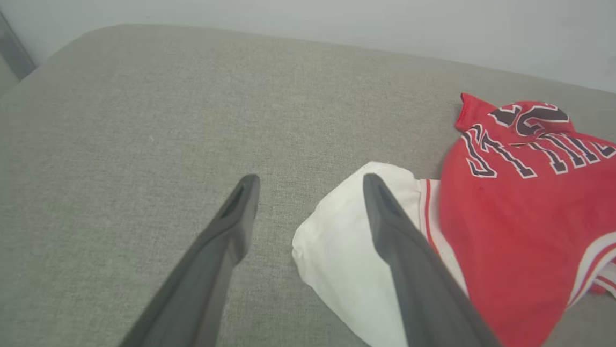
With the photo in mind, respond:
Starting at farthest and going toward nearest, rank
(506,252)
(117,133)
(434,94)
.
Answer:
(434,94) > (117,133) > (506,252)

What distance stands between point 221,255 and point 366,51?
0.412 m

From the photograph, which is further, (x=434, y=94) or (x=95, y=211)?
(x=434, y=94)

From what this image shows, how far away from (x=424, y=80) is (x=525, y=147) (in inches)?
6.76

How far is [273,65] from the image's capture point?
13.34 inches

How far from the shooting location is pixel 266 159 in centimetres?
24.0

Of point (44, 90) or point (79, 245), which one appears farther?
point (44, 90)

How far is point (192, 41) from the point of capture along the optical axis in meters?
0.365

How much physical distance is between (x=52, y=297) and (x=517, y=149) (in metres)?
0.382

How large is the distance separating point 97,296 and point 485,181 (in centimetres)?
29.8

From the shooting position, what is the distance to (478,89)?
362 mm

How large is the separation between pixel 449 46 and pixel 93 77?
2.144 feet

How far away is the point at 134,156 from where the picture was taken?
0.752ft

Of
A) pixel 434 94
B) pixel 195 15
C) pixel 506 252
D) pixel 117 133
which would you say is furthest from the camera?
pixel 195 15

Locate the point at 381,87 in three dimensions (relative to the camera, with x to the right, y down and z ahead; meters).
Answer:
(0.095, -0.112, 0.332)

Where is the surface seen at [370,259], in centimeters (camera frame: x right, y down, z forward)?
(4.5, 6.1, 18.8)

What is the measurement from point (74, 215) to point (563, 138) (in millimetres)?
427

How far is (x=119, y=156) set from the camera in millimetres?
229

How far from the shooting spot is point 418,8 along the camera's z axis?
1.659 feet

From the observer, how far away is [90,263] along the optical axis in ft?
0.593

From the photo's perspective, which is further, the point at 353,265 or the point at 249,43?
the point at 249,43

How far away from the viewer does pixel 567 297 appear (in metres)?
0.160

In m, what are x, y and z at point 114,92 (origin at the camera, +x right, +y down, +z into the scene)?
(-0.208, -0.087, 0.279)
